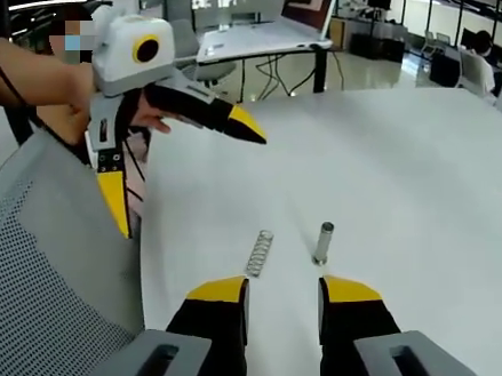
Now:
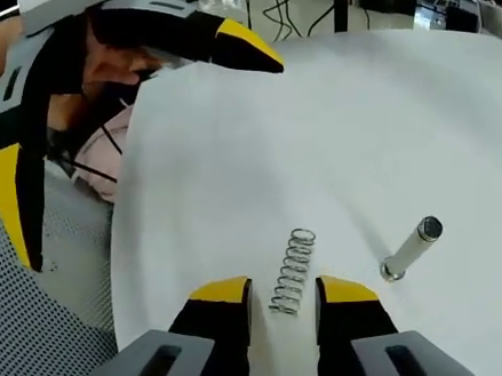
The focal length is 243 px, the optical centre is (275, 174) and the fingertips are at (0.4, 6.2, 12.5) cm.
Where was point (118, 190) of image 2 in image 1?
[143, 207]
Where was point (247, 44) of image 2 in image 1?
[247, 126]
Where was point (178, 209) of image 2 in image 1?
[189, 224]
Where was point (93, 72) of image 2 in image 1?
[138, 119]
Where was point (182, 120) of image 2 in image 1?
[191, 161]
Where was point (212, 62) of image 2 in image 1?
[223, 133]
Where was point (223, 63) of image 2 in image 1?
[230, 134]
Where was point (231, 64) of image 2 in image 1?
[234, 135]
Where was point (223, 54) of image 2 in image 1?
[230, 129]
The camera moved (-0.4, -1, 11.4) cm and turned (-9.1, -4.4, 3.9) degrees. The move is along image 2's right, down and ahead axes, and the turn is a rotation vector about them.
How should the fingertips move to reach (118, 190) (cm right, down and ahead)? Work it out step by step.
In image 1: (143, 207)
Lens distortion: too large to triangulate
Estimated depth ≈ 19.8 cm
Right of the camera ≈ -15.1 cm
Down from the camera ≈ 1.5 cm
From the fingertips = (right, down, depth) − fingertips = (-15.1, 1.5, 19.8) − (0.4, 6.2, 12.5) = (-15.5, -4.7, 7.3) cm
Between the fingers? no
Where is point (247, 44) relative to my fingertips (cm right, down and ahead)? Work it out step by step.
In image 1: (247, 126)
Lens distortion: too large to triangulate
Estimated depth ≈ 13.0 cm
Right of the camera ≈ -1.7 cm
Down from the camera ≈ -7.9 cm
From the fingertips = (right, down, depth) − fingertips = (-1.7, -7.9, 13.0) − (0.4, 6.2, 12.5) = (-2.1, -14.1, 0.5) cm
Between the fingers? no
